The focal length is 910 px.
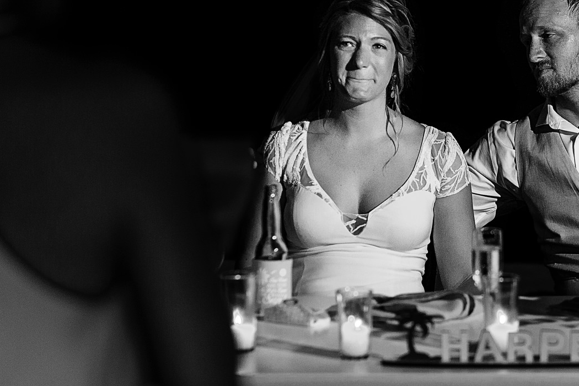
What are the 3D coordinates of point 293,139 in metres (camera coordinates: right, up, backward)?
(0.01, 0.16, -2.77)

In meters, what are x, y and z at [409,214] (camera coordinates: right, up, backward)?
(0.35, -0.06, -2.59)

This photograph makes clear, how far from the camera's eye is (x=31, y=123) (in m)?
0.68

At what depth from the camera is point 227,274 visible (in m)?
1.63

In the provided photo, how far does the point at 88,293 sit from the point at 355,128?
211 centimetres

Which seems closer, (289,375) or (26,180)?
(26,180)

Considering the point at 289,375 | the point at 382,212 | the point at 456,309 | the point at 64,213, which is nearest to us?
the point at 64,213

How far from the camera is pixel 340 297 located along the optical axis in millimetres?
1555

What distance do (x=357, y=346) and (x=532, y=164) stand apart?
1605 millimetres

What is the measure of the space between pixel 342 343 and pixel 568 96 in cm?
174

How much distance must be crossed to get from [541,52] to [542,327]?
1.49 m

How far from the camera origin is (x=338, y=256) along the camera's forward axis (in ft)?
8.40

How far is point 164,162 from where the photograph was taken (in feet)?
2.26

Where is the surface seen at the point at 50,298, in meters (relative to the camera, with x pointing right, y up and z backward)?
(-0.18, -0.08, -0.71)

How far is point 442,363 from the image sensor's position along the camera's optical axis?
1422 millimetres

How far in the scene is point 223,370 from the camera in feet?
2.41

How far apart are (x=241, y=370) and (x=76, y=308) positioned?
752 mm

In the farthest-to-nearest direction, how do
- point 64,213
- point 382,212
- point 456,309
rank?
point 382,212 → point 456,309 → point 64,213

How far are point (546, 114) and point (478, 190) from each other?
33 cm

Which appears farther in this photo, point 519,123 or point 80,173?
point 519,123

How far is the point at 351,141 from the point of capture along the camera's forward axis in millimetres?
2762

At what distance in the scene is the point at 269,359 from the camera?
150cm

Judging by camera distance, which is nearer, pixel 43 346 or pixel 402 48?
pixel 43 346
